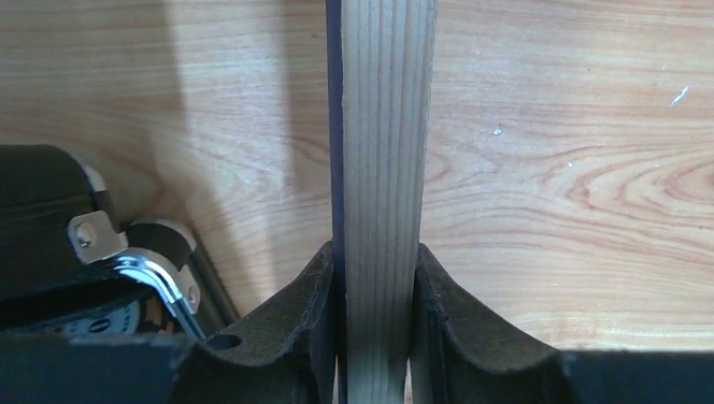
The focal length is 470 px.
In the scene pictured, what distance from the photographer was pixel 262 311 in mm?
92

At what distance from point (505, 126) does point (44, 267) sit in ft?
0.445

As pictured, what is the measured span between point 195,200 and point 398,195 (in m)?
0.098

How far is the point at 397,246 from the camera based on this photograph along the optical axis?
3.95 inches

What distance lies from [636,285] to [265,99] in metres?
0.173

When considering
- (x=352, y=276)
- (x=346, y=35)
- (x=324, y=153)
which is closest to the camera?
(x=346, y=35)

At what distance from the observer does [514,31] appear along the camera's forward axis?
0.466ft

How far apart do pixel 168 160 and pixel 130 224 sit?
0.097 feet

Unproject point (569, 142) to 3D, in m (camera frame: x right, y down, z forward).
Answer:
(0.076, -0.021, 0.162)

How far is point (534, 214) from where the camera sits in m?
0.176

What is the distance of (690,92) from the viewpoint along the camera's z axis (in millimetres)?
154

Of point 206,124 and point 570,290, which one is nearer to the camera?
point 206,124

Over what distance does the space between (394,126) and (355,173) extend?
12 mm

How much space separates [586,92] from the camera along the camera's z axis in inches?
6.00

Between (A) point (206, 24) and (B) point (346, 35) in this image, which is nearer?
(B) point (346, 35)

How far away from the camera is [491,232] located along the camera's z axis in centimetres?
18.0

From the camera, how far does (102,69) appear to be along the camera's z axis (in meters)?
0.144

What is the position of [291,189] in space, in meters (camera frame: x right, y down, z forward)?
(-0.023, -0.004, 0.166)

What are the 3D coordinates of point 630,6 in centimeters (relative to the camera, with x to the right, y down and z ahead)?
(8.5, -6.1, 13.9)

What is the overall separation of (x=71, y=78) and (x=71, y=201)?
58 millimetres

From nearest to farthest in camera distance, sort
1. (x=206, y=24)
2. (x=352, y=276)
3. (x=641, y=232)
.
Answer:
1. (x=352, y=276)
2. (x=206, y=24)
3. (x=641, y=232)

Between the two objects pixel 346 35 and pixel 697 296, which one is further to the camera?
pixel 697 296

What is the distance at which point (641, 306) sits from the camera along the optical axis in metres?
0.203
